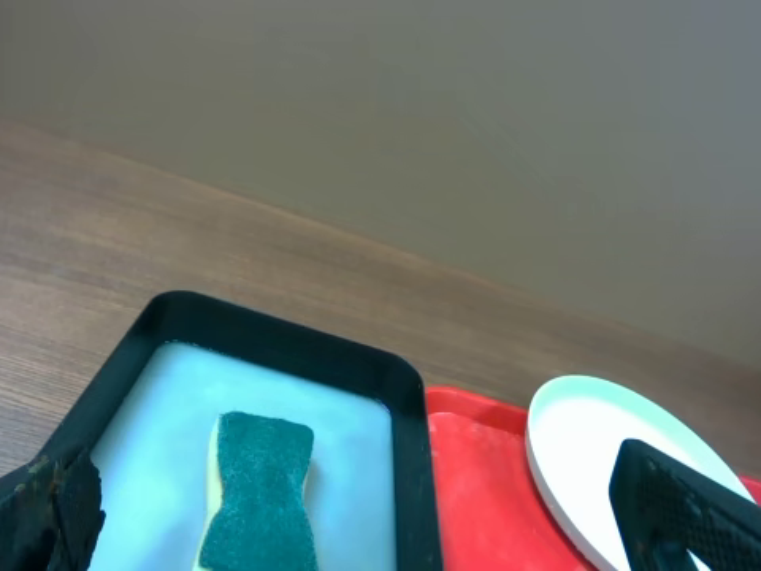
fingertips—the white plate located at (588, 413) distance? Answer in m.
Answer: The white plate located at (588, 413) is 0.38 m away.
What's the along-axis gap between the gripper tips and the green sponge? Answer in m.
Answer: 0.08 m ahead.
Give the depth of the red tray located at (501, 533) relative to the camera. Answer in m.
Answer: It's roughly 0.31 m from the lens.
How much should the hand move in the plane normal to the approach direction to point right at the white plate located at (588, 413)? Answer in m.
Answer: To center the white plate located at (588, 413) on the tool axis, the gripper moves 0.19 m right and 0.20 m down.
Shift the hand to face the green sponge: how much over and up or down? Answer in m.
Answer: It needs 0.04 m left and 0.13 m down.
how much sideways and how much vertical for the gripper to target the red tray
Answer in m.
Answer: I'd say 0.09 m right and 0.20 m down.
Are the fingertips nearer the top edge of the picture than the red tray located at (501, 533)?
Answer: Yes.
